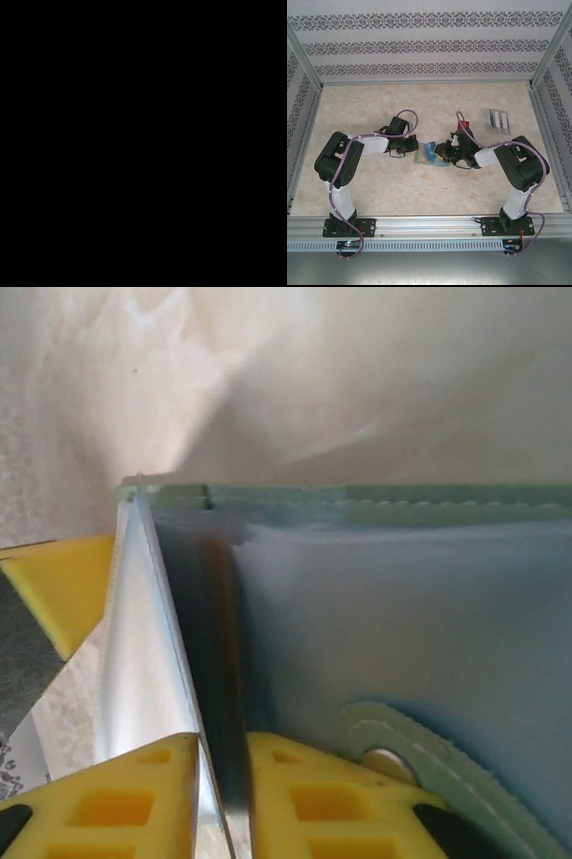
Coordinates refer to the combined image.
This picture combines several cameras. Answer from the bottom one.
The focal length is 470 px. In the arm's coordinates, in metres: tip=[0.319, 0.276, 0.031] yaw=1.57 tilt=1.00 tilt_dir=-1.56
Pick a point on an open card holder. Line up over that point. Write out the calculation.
Open card holder: pixel (411, 499)
Where the gripper would land: (279, 726)
Error right in the picture: about 0.017 m
Error up in the picture: about 0.053 m
Picture right, in the arm's axes = (cos(yaw), sin(yaw)) = (cos(1.57), sin(1.57)) = (0.001, 1.000)
Picture up, in the arm's axes = (-sin(yaw), cos(yaw)) = (-1.000, 0.001)
Move = error right * picture right + error up * picture up = 0.017 * (0.001, 1.000) + 0.053 * (-1.000, 0.001) = (-0.053, 0.017) m
New position = tip + move = (0.319, 0.276) + (-0.053, 0.017) = (0.266, 0.293) m
Length of the move = sqrt((-0.053)^2 + 0.017^2) = 0.056 m
Lined up before the move (within 0.02 m)? 0.056 >= 0.02, so no
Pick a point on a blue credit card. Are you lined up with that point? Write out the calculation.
Blue credit card: pixel (151, 645)
Where the gripper would land: (279, 726)
Error right in the picture: about -0.055 m
Error up in the picture: about -0.009 m (measured in the arm's xy plane; from this camera angle, the point appears above the landing spot)
Picture right, in the arm's axes = (cos(yaw), sin(yaw)) = (cos(1.57), sin(1.57)) = (0.001, 1.000)
Picture up, in the arm's axes = (-sin(yaw), cos(yaw)) = (-1.000, 0.001)
Move = error right * picture right + error up * picture up = -0.055 * (0.001, 1.000) + (-0.009) * (-1.000, 0.001) = (0.009, -0.055) m
New position = tip + move = (0.319, 0.276) + (0.009, -0.055) = (0.328, 0.221) m
Length of the move = sqrt(0.009^2 + (-0.055)^2) = 0.056 m
Lined up (within 0.02 m)? 0.056 >= 0.02, so no
